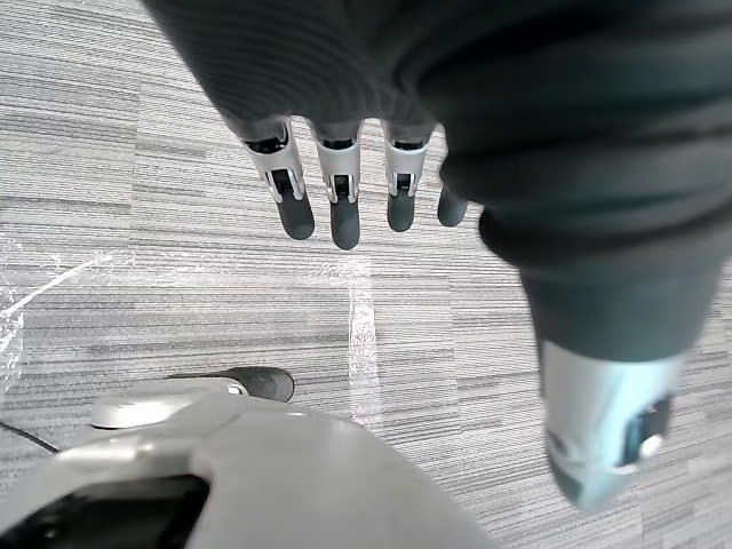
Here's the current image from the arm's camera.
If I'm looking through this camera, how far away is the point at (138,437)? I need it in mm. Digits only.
100
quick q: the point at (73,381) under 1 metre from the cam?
yes
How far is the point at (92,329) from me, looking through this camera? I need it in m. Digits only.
0.479
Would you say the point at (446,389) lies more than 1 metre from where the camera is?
no
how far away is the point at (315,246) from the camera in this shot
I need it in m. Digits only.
0.589
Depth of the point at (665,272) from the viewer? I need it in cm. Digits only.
4.7
